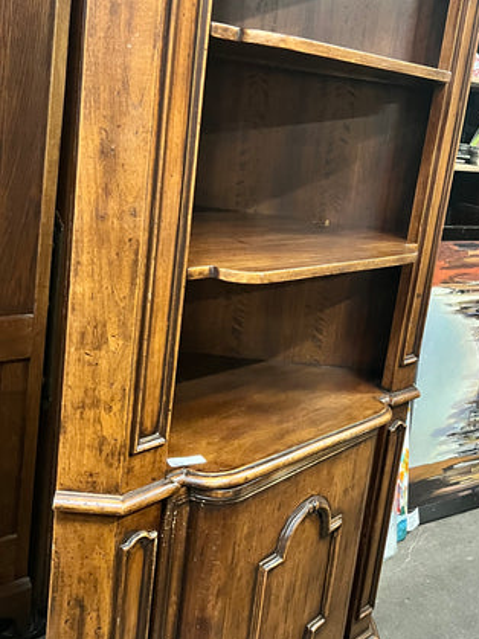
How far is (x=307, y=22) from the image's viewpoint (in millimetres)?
1636

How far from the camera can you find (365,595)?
1928mm

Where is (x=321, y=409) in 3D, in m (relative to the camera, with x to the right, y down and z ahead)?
(0.18, 0.20, 1.65)

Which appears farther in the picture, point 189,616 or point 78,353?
point 189,616

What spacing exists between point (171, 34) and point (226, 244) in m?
0.44

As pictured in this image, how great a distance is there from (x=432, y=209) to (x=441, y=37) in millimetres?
385

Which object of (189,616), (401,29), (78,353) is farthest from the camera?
(401,29)

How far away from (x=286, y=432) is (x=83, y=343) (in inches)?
19.8

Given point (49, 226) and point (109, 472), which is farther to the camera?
point (49, 226)

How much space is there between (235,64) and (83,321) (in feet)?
2.51

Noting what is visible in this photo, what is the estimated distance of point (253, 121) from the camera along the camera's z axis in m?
1.71

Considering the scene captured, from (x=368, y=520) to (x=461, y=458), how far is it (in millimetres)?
1174

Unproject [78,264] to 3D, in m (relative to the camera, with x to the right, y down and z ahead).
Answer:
(-0.24, -0.08, 1.15)

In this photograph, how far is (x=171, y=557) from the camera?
4.47 feet

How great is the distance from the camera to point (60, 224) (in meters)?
1.77

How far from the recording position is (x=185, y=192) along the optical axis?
1.18 m

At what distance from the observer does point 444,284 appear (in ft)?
8.80

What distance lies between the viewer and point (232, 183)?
1.75 metres

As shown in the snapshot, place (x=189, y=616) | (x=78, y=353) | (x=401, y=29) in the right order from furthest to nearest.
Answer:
(x=401, y=29)
(x=189, y=616)
(x=78, y=353)

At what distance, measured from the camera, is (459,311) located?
2.74 meters

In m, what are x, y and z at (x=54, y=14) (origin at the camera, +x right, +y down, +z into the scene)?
(-0.39, -0.65, 1.64)

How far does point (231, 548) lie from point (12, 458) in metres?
0.72

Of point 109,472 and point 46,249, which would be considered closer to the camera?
point 109,472
